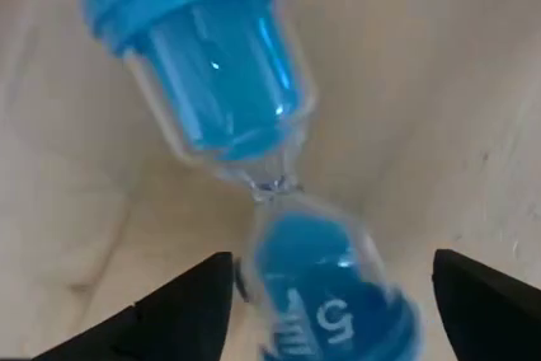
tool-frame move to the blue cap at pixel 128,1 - left 1.7in, up 2.5in, back 0.5in
